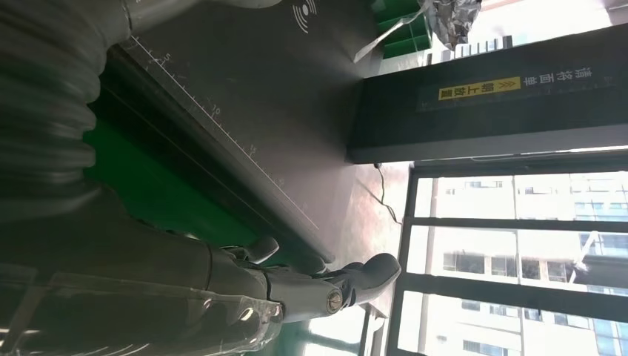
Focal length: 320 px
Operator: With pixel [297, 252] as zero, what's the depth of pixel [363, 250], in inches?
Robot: 6.2 in
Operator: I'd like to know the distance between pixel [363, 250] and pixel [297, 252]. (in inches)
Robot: 7.4 in
